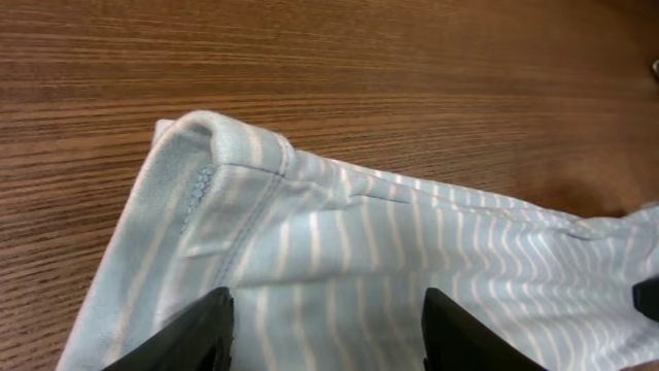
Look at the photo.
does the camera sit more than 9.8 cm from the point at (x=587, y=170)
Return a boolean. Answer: true
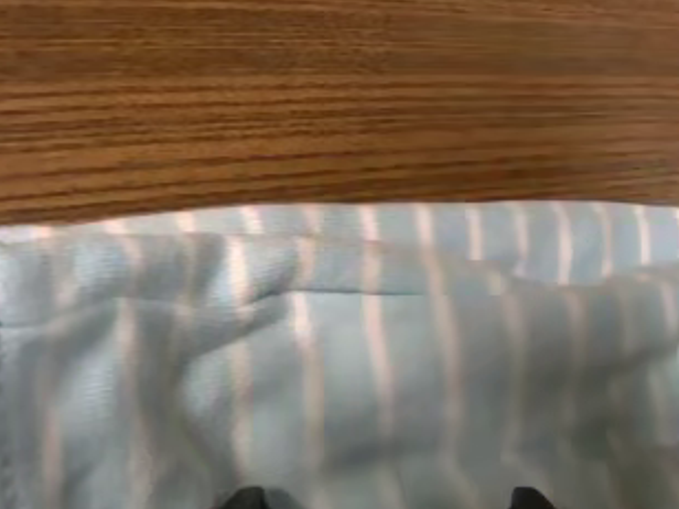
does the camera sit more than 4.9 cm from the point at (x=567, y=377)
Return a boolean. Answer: true
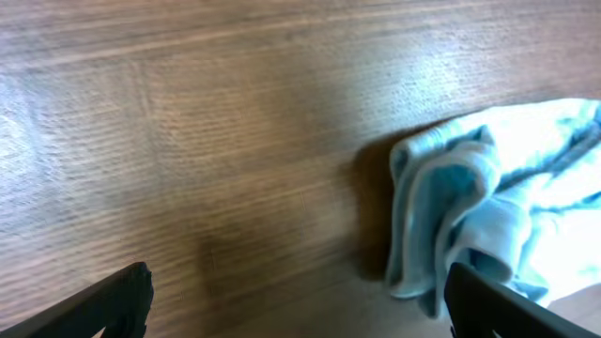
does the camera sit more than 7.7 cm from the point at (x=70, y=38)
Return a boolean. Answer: true
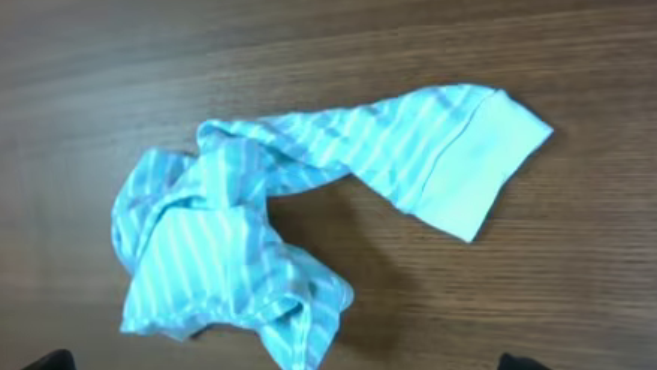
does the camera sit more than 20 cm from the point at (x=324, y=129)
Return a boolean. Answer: true
